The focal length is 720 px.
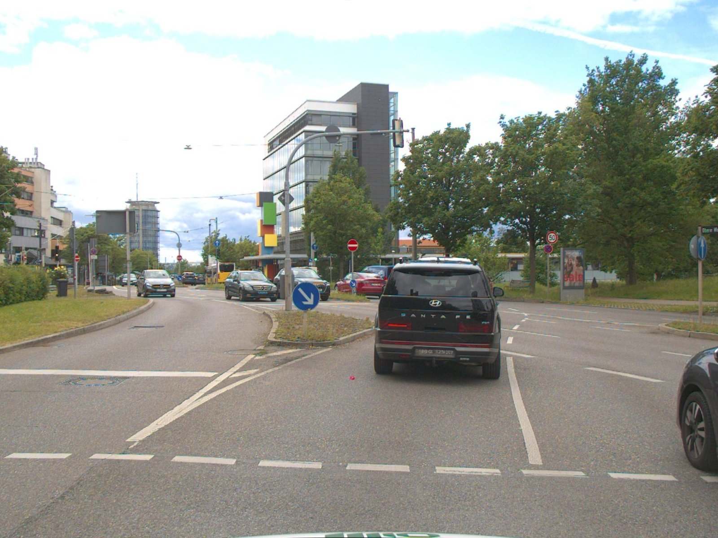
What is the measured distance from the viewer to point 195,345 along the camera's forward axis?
51.5 feet

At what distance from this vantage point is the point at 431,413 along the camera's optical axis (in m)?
8.60

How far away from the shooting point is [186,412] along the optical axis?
26.8ft

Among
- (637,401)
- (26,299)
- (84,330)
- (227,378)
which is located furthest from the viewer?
(26,299)

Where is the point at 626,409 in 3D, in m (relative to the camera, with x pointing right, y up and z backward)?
(3.29, -1.65, -9.00)

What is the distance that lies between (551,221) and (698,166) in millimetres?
12393

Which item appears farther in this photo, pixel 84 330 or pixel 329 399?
pixel 84 330

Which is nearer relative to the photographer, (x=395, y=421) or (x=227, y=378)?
(x=395, y=421)

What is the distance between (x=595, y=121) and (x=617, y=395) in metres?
33.7

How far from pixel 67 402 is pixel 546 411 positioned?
5.78 meters

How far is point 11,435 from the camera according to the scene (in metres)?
7.05

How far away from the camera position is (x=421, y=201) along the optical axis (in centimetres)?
4386

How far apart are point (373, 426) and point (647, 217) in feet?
121

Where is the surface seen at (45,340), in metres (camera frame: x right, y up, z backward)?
(-6.60, -1.43, -15.11)

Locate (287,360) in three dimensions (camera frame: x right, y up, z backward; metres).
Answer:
(-1.31, -1.59, -13.24)

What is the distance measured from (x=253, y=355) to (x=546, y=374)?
5474mm

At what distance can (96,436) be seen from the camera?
22.5ft

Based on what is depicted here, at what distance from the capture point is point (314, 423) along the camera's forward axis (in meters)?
7.86

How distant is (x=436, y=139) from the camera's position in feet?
154

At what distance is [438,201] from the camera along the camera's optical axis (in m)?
46.4

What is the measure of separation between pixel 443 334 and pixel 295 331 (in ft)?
27.1

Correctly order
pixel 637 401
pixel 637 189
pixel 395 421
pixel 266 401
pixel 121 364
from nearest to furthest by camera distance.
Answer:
pixel 395 421, pixel 266 401, pixel 637 401, pixel 121 364, pixel 637 189

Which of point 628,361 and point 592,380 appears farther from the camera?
point 628,361
